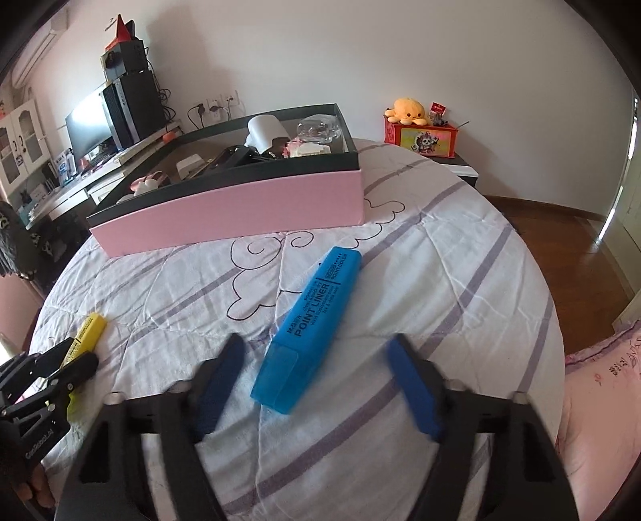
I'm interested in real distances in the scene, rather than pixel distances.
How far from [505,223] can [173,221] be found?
0.29 metres

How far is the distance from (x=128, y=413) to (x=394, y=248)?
17.2 centimetres

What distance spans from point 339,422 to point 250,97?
1.35 meters

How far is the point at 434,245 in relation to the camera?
0.524 ft

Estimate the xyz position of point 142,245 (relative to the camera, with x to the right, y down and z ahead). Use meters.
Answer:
(-0.172, -0.029, 0.201)

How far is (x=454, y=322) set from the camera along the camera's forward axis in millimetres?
118

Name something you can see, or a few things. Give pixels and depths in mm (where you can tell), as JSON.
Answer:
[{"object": "pink pillow", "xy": [601, 380]}, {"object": "blue highlighter", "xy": [309, 325], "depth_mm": 118}, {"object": "orange plush", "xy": [408, 110], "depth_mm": 849}]

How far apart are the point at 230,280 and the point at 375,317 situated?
0.321 ft

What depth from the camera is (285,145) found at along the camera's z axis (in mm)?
282

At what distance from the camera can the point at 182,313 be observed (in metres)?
0.15

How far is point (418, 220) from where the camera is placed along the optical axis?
0.18 metres

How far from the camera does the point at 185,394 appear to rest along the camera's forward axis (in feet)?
0.22

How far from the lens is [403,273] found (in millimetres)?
147

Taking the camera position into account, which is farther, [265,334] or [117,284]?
[117,284]

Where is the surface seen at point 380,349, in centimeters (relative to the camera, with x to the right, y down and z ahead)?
(3.2, 3.7, 11.6)

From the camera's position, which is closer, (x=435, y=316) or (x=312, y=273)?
(x=435, y=316)

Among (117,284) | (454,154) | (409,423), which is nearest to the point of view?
(409,423)

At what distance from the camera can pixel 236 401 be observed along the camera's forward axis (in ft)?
0.35
